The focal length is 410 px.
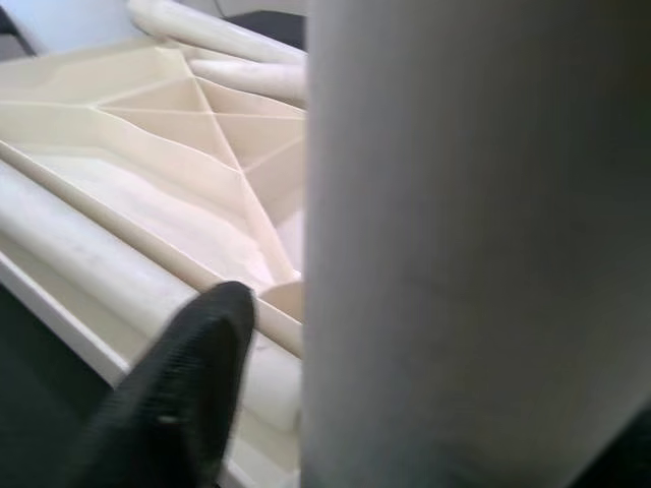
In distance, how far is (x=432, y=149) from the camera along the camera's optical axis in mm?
62

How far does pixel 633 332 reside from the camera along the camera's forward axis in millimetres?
61

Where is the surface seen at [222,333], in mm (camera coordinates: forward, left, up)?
(74, 18, -17)

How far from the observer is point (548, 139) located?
61 mm

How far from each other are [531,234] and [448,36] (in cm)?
3.2

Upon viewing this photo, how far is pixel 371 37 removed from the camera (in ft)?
0.198

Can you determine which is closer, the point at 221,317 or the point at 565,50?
the point at 565,50

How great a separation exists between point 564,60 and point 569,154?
14mm

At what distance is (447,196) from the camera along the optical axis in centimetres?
6.5

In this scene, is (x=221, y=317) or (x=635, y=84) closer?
(x=635, y=84)

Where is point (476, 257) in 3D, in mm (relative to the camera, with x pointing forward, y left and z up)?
(65, -24, -3)

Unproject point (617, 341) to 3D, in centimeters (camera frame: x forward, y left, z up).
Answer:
(6.1, -4.4, -1.5)

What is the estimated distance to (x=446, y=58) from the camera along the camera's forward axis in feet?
0.187

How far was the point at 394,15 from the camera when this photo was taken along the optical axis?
2.25 inches

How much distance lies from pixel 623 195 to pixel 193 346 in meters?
0.067

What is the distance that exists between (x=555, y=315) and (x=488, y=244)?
0.046ft

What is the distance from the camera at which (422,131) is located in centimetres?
6.2

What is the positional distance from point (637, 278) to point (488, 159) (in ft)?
0.086

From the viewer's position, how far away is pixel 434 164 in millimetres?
63
